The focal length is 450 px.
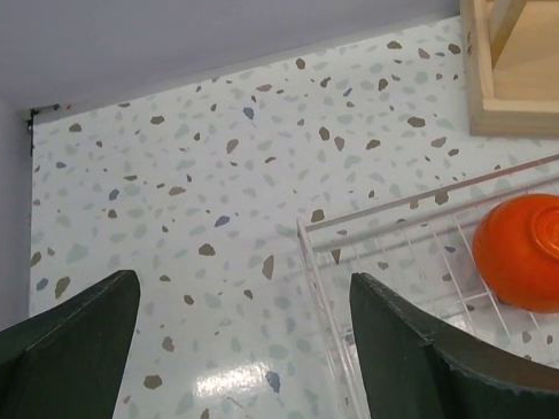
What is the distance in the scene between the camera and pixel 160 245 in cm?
51.4

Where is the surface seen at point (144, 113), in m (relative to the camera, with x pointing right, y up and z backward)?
(-0.184, 0.130, -0.599)

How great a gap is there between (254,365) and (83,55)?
0.445 meters

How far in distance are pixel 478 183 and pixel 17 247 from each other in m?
0.554

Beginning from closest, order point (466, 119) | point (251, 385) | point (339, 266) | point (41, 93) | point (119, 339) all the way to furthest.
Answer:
point (119, 339) < point (251, 385) < point (339, 266) < point (466, 119) < point (41, 93)

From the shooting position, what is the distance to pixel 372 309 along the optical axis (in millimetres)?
121

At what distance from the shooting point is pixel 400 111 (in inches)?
22.03

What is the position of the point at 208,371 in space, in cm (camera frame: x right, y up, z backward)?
(-7.2, -16.3, -45.0)

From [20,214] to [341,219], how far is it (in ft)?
1.336

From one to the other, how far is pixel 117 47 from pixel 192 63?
102 mm

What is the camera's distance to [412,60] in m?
0.591

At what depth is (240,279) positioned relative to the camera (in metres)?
0.488

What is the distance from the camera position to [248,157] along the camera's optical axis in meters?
0.553

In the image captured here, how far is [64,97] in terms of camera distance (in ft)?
2.070

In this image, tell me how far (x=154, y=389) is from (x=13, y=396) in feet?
1.347

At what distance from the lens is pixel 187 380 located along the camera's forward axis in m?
0.448

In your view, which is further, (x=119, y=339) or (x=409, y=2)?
(x=409, y=2)

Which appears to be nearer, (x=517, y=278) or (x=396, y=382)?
(x=396, y=382)

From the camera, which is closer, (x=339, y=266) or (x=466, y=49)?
(x=339, y=266)

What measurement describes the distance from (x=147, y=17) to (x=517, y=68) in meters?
0.467

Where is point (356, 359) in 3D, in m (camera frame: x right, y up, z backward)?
(0.075, -0.148, -0.442)

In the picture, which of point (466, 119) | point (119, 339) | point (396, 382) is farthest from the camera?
point (466, 119)

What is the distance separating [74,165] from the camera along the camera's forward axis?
57.4 cm
